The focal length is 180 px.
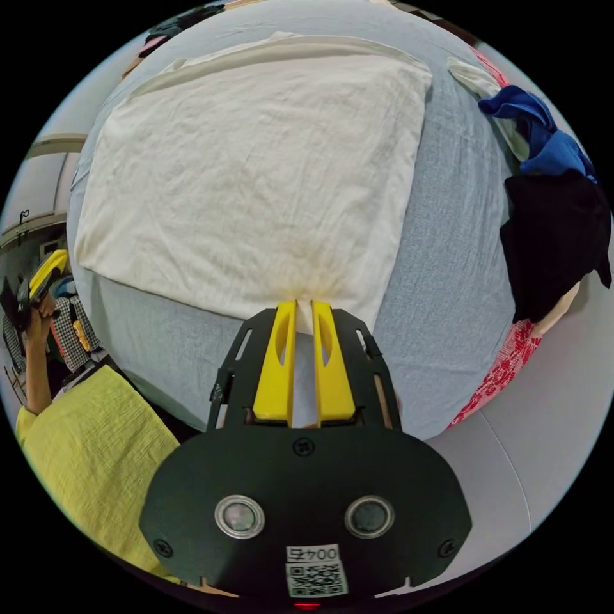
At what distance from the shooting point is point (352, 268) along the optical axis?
0.230 m

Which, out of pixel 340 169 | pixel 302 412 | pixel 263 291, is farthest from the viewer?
pixel 302 412

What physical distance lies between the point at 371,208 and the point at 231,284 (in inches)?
8.95

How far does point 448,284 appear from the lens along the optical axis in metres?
0.244

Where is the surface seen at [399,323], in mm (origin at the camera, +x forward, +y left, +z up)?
(276, -158, -20)

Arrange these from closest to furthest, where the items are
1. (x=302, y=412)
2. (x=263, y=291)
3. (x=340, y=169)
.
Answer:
1. (x=340, y=169)
2. (x=263, y=291)
3. (x=302, y=412)

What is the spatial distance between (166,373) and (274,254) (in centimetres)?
42.3

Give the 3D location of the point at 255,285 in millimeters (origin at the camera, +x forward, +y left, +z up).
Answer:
(258, 73, 39)

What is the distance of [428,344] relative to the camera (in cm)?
28.6

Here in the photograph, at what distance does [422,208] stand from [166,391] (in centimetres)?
72.5

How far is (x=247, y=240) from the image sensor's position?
0.233 m

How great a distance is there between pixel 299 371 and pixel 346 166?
1.105ft

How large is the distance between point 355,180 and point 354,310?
7.00 inches

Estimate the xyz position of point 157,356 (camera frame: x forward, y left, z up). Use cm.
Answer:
(35.5, 37.4, -11.3)

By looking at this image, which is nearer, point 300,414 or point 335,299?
point 335,299

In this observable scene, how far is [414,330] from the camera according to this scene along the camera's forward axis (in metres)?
0.279

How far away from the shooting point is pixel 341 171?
0.186 m

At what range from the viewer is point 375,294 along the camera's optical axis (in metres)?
0.240

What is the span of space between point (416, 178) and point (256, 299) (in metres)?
0.308

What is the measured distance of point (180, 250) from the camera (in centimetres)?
24.5

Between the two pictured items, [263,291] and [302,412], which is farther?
[302,412]

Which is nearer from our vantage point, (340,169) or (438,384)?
(340,169)

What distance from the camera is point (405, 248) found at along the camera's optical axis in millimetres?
232
